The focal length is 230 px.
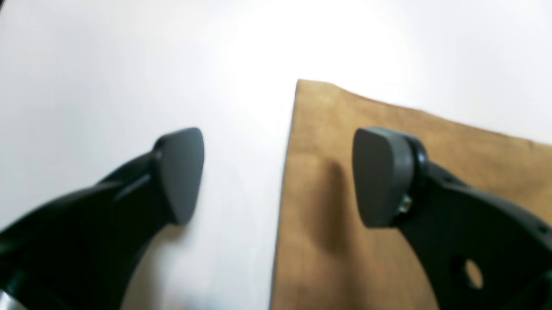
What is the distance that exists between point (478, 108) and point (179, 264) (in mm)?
228

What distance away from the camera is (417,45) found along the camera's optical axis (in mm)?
164

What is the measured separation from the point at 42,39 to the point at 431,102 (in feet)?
0.871

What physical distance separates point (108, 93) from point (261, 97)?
9.8 cm

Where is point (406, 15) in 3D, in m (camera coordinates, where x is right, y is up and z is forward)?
(0.089, 0.101, 0.165)

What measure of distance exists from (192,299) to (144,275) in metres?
0.034

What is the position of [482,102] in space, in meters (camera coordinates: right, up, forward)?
(0.143, 0.039, 0.164)

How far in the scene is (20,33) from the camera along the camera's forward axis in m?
0.151

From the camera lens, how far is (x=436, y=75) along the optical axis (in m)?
0.163

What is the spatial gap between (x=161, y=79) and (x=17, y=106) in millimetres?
94

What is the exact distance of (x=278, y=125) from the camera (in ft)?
0.510

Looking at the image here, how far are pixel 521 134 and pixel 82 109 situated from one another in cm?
29.8

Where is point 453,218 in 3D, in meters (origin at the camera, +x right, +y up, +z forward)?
(0.047, -0.017, 0.063)

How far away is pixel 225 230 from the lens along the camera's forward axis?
0.491 feet

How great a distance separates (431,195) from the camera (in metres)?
0.070

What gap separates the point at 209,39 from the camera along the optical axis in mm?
155

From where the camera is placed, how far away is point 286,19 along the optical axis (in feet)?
0.520

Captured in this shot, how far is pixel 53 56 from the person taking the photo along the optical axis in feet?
0.492
